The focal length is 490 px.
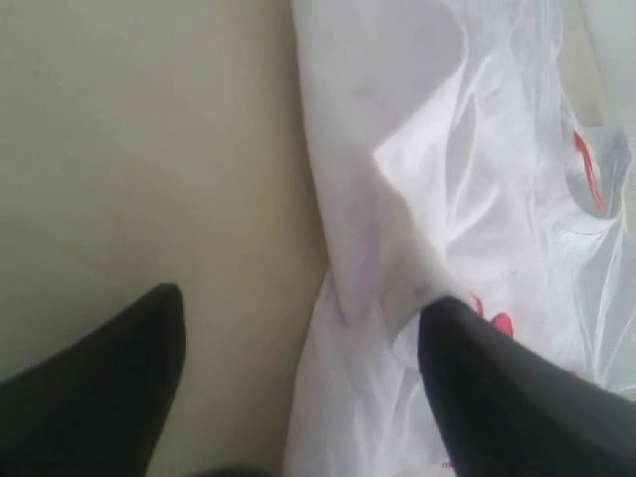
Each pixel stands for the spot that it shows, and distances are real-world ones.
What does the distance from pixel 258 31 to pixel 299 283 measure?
0.08m

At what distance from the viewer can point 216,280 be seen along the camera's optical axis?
0.473ft

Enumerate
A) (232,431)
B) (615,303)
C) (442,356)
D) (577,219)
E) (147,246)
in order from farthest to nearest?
(615,303), (577,219), (232,431), (147,246), (442,356)

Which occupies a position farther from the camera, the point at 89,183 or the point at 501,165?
the point at 501,165

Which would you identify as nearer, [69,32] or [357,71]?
[69,32]

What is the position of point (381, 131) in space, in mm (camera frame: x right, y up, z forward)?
(20, 26, 151)

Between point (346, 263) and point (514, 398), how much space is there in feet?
0.28

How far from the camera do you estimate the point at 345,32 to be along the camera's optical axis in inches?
6.11

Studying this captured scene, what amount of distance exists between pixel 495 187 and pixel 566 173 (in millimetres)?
71

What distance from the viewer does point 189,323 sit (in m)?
0.14

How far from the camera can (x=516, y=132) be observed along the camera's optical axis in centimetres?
24.0

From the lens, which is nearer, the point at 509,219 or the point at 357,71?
the point at 357,71

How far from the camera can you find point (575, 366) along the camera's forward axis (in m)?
0.36

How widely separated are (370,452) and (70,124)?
13.7 centimetres

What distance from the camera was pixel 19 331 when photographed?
11.0cm

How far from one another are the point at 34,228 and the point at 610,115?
1.350ft

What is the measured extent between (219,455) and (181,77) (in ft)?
0.37

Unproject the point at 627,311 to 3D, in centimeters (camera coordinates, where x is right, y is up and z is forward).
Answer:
(26.4, -8.1, 41.9)

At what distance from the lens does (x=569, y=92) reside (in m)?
0.32

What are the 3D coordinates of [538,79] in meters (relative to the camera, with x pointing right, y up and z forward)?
(0.109, 0.067, 0.242)

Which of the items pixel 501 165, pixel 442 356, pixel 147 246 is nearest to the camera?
pixel 442 356

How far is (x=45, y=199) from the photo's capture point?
0.363 ft

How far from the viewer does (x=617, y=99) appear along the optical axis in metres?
0.38
